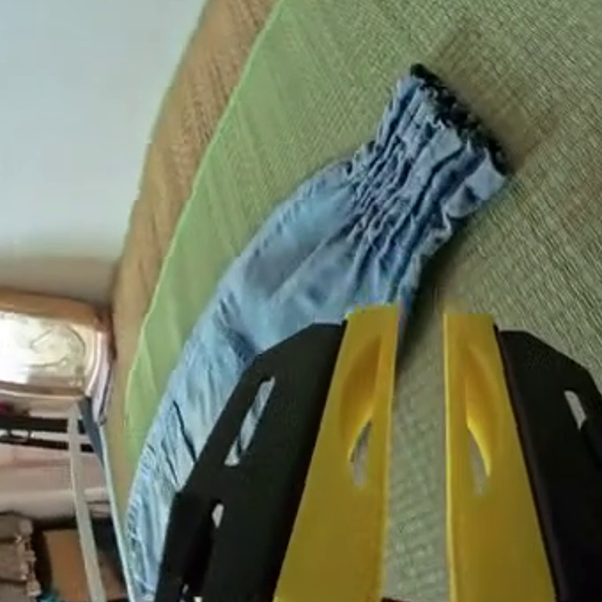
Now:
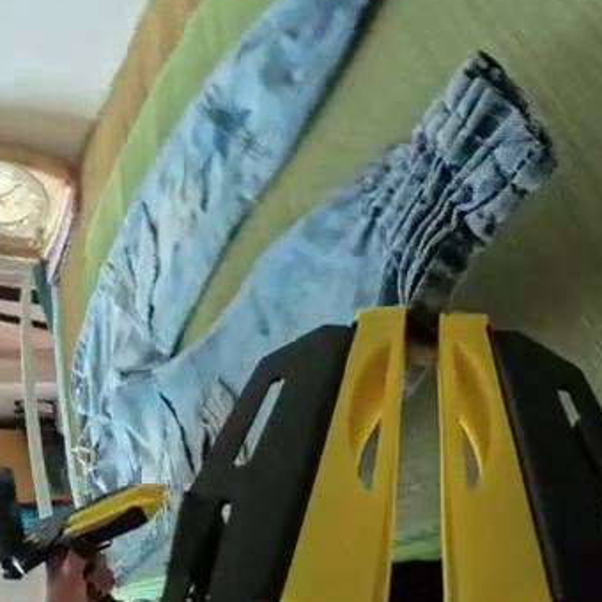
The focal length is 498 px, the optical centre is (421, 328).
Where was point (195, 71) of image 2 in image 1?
[205, 255]
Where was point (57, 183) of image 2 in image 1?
[89, 326]
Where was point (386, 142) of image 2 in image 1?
hidden
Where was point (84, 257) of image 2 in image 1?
[124, 413]
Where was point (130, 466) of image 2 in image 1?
out of view
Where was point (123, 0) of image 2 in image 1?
[124, 137]
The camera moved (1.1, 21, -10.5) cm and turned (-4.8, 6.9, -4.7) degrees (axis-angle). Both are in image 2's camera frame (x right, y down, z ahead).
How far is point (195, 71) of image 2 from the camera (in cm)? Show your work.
Match in image 1: (205, 255)
Lens distortion: too large to triangulate
Depth ~ 61.3 cm
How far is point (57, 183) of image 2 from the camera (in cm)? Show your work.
Match in image 1: (89, 326)
Lens distortion: too large to triangulate
Depth ~ 102.8 cm
